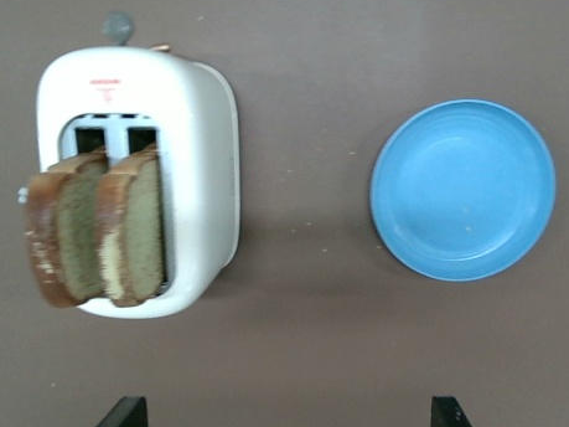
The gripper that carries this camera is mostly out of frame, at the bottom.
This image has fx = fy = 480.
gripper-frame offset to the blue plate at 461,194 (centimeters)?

It's 16.6 cm to the right, 6.3 cm up and 38.0 cm forward in the gripper's frame.

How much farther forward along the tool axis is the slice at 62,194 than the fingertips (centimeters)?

About 16.7 cm along the axis.

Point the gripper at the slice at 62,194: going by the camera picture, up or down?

Move the hand up.

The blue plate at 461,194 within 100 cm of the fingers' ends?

Yes.

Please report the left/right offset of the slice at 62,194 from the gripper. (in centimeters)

That's 16.6 cm to the left.

